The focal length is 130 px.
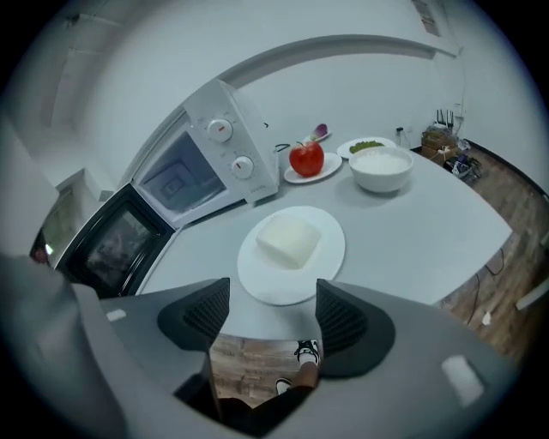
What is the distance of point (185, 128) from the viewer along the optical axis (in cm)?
21.1

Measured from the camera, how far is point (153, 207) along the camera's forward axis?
35.0 cm

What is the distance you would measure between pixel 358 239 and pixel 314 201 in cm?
10.8

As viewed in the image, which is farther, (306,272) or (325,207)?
(325,207)

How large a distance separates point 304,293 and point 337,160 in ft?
0.971

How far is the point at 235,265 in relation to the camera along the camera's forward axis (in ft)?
0.664

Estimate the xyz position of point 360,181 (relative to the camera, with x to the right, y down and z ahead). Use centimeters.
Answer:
(13.3, -5.5, 17.1)

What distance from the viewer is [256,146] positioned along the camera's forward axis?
0.217 meters

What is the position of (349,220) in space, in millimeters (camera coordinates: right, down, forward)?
(110, 5, 170)

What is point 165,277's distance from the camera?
0.863ft

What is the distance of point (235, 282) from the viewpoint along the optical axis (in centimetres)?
17.8

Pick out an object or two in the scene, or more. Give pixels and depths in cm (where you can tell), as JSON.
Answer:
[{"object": "counter", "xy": [429, 224]}, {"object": "microwave", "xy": [218, 145], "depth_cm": 21.3}]

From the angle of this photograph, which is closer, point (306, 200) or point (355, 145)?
point (306, 200)

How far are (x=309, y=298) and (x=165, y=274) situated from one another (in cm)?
36.7

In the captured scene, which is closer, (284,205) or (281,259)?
(281,259)

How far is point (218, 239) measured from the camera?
27.8 cm

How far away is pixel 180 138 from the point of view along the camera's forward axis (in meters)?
0.231

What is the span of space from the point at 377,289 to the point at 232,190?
1.075 ft
